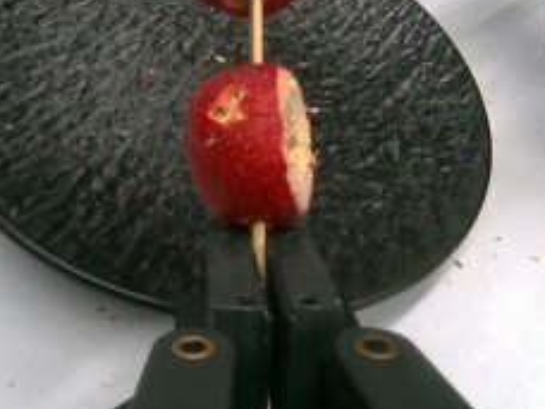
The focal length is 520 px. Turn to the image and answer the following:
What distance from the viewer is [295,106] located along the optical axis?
93 millimetres

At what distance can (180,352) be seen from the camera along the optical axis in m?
0.069

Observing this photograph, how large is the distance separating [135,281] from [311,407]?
7.2cm

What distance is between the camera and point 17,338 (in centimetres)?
13.8

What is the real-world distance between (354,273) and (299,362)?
0.282 feet

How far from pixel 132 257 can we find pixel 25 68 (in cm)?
8.6

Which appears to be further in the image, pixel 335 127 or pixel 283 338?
pixel 335 127

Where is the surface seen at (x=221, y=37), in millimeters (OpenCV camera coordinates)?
(-22, -70, 221)

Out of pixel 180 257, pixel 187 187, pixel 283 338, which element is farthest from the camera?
pixel 187 187

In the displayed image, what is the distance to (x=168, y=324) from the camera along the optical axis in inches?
6.03

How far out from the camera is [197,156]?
0.303 ft

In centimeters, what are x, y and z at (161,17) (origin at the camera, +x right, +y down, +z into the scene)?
(-4.7, -7.8, 21.7)

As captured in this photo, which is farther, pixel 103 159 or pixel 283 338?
pixel 103 159

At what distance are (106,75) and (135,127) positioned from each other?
0.090 ft

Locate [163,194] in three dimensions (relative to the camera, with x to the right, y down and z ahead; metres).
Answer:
(-0.036, -0.003, 0.166)

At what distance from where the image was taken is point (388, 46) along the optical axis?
0.237 m

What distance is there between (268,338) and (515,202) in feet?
0.591

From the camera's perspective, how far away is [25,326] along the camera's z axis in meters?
0.141

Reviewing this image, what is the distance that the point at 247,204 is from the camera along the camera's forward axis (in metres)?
0.093

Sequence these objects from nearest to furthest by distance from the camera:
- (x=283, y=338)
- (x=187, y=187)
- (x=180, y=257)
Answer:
1. (x=283, y=338)
2. (x=180, y=257)
3. (x=187, y=187)

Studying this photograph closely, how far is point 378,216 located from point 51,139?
0.368 feet

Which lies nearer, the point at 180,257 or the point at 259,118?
the point at 259,118

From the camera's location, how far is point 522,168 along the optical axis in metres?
0.241
